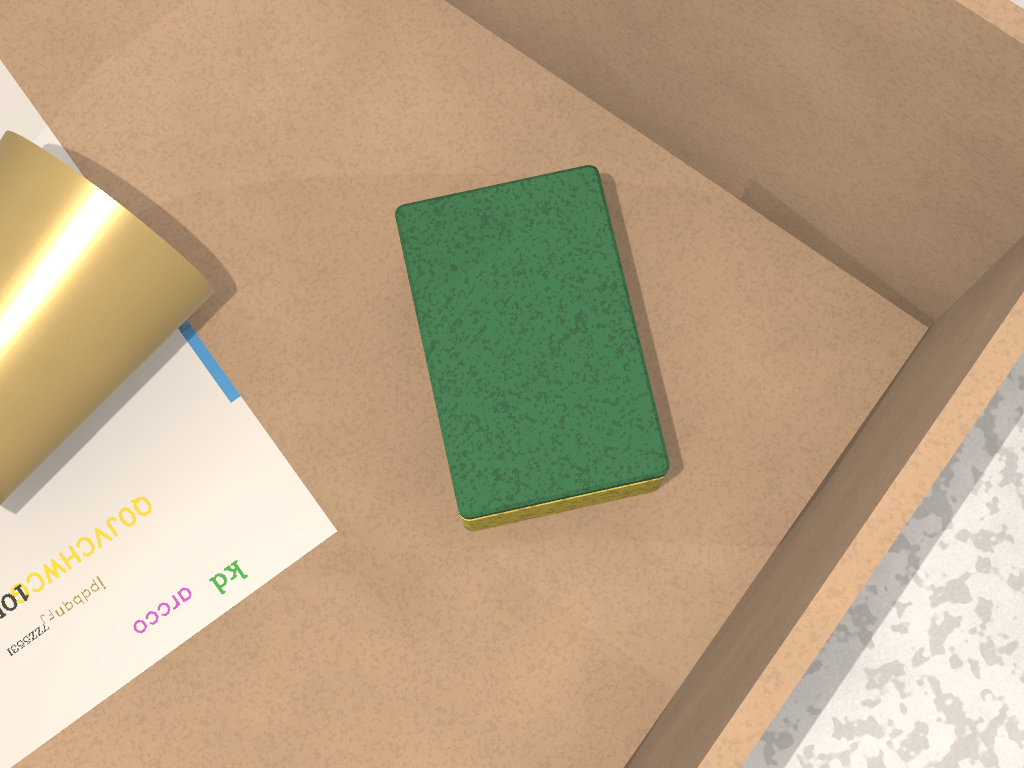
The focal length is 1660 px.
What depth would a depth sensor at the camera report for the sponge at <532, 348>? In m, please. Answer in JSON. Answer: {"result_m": 0.436}
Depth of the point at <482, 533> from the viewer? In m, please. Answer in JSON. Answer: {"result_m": 0.461}
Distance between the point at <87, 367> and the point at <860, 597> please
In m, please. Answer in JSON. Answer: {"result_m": 0.217}
